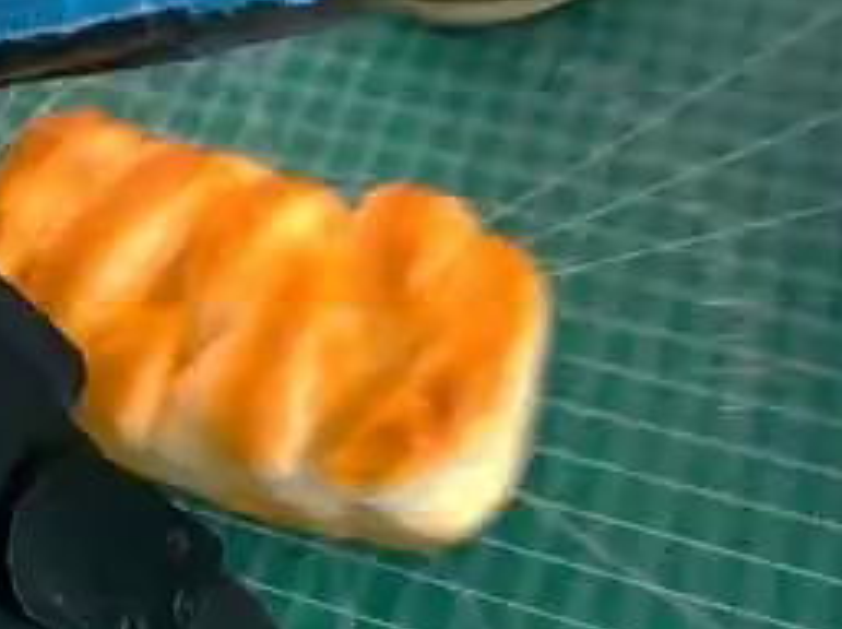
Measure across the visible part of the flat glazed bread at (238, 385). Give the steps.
Actual span ≈ 5.8 cm
Endpoints: (212, 501), (287, 175)
Span in pixels = √((287 − 212)² + (501 − 175)²) = 335 px
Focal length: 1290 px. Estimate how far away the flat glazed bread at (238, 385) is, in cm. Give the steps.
Distance = focal length × actual span / span in pixels = 1290 × 5.8 / 335 = 22.3 cm
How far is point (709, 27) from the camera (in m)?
0.286
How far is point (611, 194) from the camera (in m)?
0.266
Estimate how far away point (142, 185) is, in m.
0.230
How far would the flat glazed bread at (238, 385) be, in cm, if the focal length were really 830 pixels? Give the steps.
Distance = focal length × actual span / span in pixels = 830 × 5.8 / 335 = 14.4 cm
